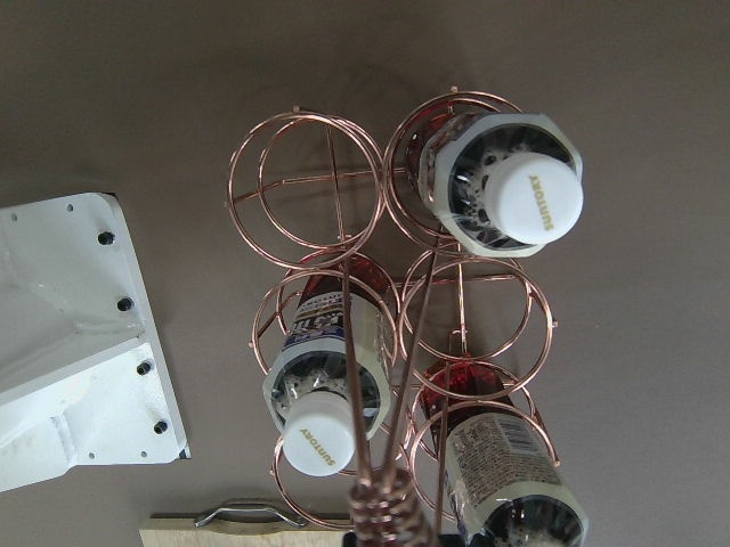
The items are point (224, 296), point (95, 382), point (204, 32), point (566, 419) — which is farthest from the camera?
point (95, 382)

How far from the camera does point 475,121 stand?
221 mm

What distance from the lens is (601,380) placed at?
0.414m

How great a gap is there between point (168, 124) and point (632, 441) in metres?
0.449

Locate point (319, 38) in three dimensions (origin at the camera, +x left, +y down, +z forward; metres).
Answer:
(0.033, -0.173, 0.385)

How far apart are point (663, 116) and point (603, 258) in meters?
0.103

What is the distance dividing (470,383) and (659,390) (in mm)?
150

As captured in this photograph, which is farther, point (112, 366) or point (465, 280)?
point (112, 366)

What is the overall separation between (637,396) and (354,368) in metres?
0.293

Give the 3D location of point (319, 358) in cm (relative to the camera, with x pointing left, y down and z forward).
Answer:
(2.2, 3.9, 25.3)

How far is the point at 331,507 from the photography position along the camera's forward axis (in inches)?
19.49

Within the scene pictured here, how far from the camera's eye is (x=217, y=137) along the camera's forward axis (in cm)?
42.0

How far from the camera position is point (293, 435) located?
0.221m

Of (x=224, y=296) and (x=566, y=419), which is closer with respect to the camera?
(x=566, y=419)

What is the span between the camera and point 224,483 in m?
0.513

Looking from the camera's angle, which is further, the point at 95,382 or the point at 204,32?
the point at 95,382

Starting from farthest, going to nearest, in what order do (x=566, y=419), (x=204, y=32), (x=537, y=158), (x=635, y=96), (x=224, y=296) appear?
(x=224, y=296), (x=566, y=419), (x=204, y=32), (x=635, y=96), (x=537, y=158)

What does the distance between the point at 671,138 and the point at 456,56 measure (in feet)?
0.513

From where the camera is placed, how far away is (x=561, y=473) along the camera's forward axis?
0.442 meters

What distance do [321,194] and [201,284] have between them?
0.135 m

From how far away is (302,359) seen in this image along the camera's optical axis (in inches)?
10.02

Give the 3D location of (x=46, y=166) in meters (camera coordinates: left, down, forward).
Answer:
(0.275, -0.095, 0.457)

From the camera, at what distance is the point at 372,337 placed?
310mm
